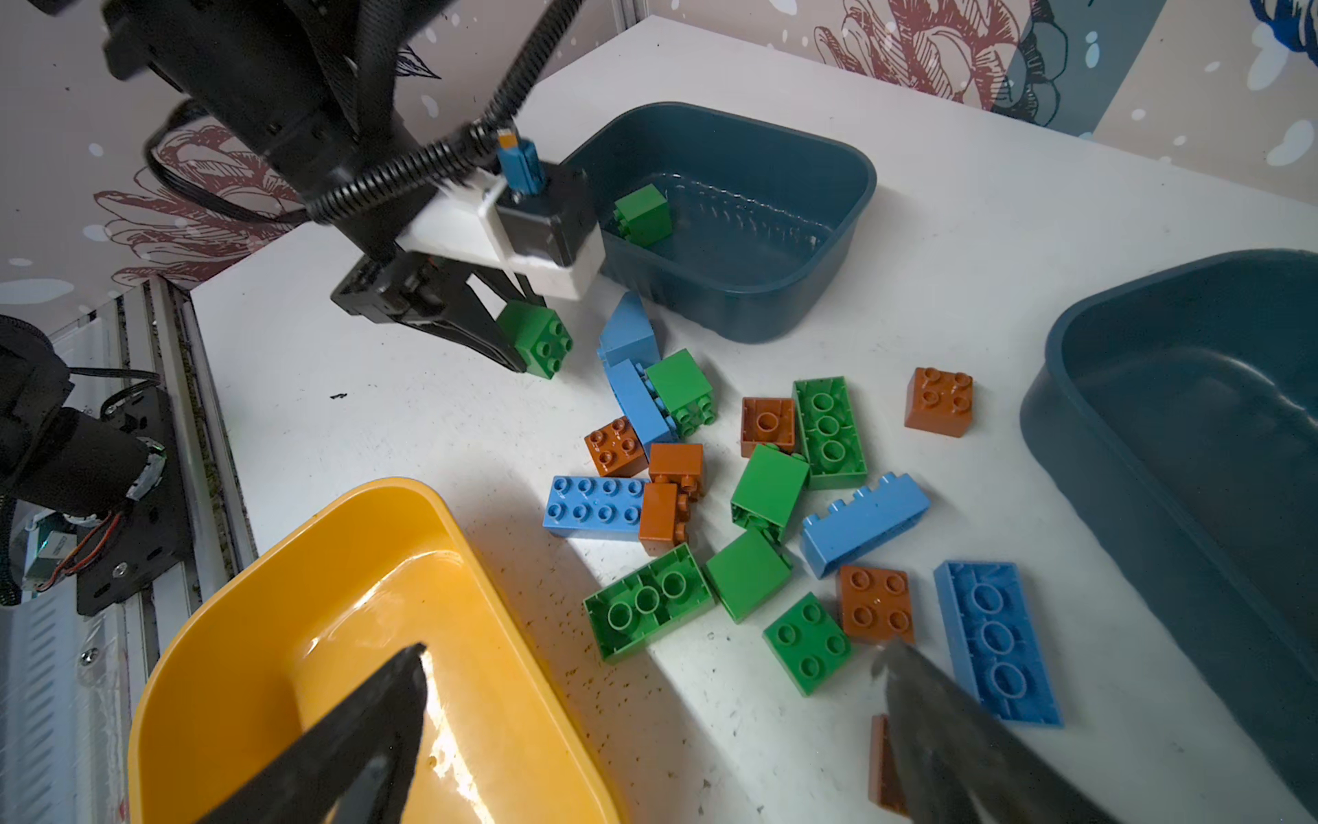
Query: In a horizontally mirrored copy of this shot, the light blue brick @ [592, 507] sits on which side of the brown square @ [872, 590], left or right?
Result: right
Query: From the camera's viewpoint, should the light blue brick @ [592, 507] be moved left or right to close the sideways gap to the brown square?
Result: right
